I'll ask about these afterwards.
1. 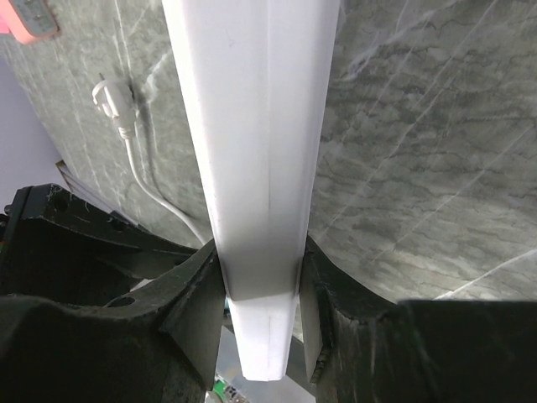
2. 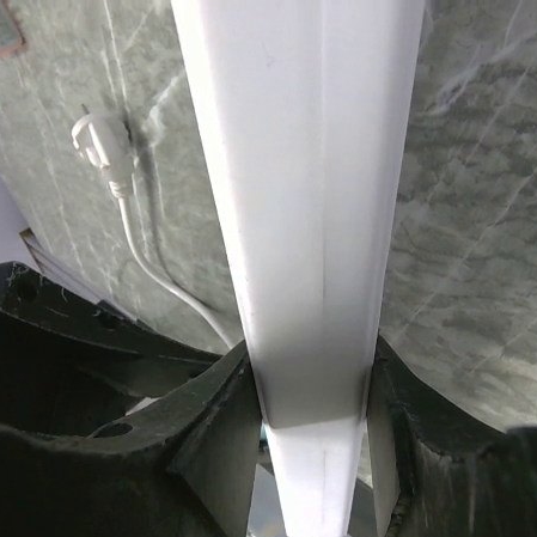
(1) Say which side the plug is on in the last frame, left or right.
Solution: left
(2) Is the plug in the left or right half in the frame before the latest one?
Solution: left
